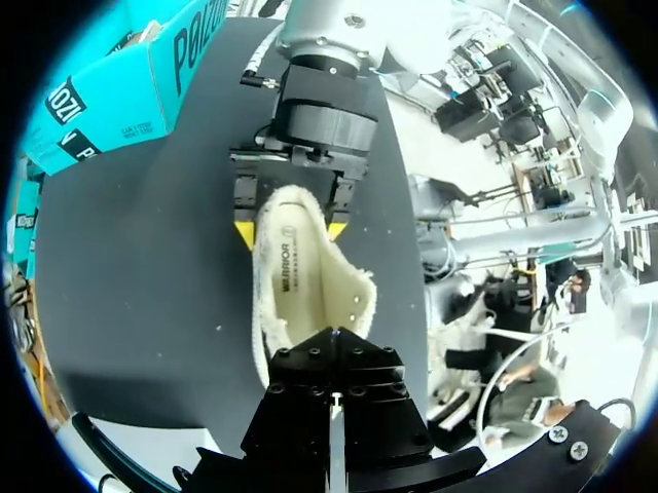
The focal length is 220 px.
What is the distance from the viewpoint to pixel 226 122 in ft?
0.749

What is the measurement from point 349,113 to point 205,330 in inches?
9.80

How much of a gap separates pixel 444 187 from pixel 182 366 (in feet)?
3.813

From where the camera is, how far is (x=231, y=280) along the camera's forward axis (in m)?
0.224

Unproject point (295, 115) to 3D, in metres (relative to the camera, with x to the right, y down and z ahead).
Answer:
(-0.025, -0.086, 0.116)

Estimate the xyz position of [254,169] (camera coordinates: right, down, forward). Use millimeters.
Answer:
(-73, -75, 177)

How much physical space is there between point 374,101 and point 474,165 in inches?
99.92

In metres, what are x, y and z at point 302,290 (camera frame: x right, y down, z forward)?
(-0.035, 0.040, 0.231)

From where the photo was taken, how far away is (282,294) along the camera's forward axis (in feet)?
0.741

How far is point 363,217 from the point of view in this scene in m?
0.313

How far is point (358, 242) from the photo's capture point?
0.996 ft

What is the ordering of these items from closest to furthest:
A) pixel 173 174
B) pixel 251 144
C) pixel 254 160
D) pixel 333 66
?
pixel 333 66, pixel 254 160, pixel 173 174, pixel 251 144

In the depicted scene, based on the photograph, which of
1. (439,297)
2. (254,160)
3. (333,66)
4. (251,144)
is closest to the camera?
(333,66)

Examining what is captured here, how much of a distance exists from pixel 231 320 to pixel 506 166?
171.88 inches

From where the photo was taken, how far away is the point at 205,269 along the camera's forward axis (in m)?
0.210

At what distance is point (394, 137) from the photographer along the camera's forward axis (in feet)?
1.223

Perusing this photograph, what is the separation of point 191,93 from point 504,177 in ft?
13.568

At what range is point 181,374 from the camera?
17.7 cm

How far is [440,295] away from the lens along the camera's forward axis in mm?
1014

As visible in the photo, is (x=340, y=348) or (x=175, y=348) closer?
(x=340, y=348)

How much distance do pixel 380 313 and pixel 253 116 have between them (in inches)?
13.47

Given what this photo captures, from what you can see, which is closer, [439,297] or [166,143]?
[166,143]
